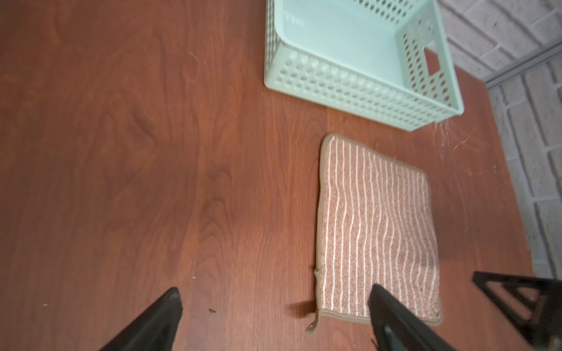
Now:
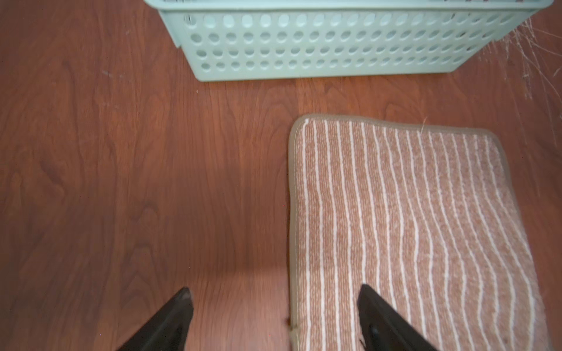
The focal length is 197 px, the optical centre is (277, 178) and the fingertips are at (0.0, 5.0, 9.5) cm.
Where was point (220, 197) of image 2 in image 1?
[274, 176]
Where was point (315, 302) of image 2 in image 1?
[329, 256]
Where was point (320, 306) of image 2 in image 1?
[332, 259]
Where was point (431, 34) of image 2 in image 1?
[403, 105]
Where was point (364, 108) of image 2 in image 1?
[364, 139]
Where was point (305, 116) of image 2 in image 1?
[332, 134]
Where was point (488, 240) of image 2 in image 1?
[419, 233]
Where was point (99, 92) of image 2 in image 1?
[186, 69]
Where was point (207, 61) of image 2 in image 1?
[282, 77]
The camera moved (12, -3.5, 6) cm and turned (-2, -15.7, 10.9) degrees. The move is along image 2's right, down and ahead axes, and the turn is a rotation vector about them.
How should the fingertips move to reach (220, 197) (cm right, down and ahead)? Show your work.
In image 1: (274, 176)
Lens distortion: small
Corrected for the turn = (274, 176) rotated by (2, 15.7, -10.9) degrees = (328, 164)
Disparity in x = 328 - 220 = 108 px
Pixels from centre = 328 - 277 = 51 px
Depth = (focal length · move right - pixels from centre · move ahead) / disparity = (197 · 12 - 51 · 6) / 108 = (2364 - 306) / 108 = 2058 / 108 = 19.1 cm
Right of the camera = (x - centre x) · depth / focal length = (220 - 277) · 19.1 / 197 = -5.5 cm
Down from the camera = (y - centre y) · depth / focal length = (197 - 178) · 19.1 / 197 = 1.8 cm
Offset = (right, down, depth) - fingertips = (-5.5, 1.8, 19.1) - (0.0, 5.0, 9.5) = (-5.5, -3.2, 9.6) cm
Would closing now pinch that exact spot? no
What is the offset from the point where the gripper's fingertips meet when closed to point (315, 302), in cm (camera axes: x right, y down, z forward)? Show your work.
In image 1: (329, 256)
Lens distortion: small
Corrected for the turn = (329, 256) rotated by (2, 15.7, -10.9) degrees = (407, 240)
Disparity in x = 407 - 315 = 92 px
Pixels from centre = 407 - 277 = 130 px
Depth = (focal length · move right - pixels from centre · move ahead) / disparity = (197 · 12 - 130 · 6) / 92 = (2364 - 780) / 92 = 1584 / 92 = 17.2 cm
Right of the camera ≈ 3.3 cm
Down from the camera ≈ 10.1 cm
Offset = (right, down, depth) - fingertips = (3.3, 10.1, 17.2) - (0.0, 5.0, 9.5) = (3.3, 5.1, 7.7) cm
Would closing now pinch that exact spot? no
